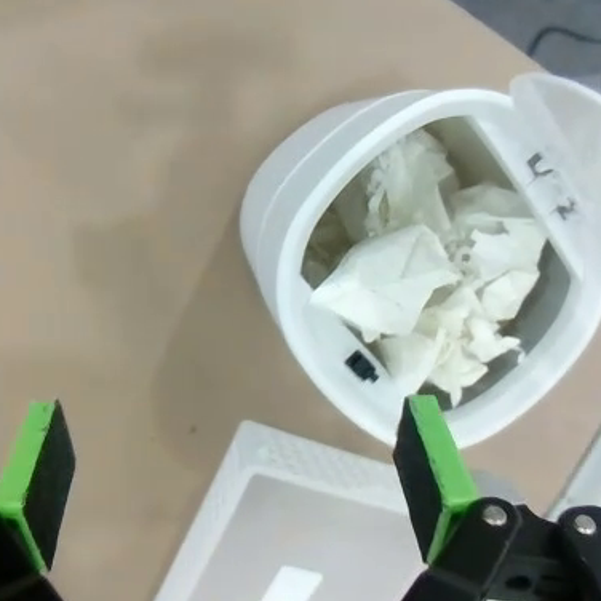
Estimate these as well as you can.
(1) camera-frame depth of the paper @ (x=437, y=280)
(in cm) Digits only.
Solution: 22.4
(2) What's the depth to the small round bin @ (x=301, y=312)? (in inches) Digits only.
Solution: 7.9
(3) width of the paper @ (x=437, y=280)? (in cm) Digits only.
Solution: 4.7
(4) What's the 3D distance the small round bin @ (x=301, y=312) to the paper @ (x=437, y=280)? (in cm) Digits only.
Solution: 6.0
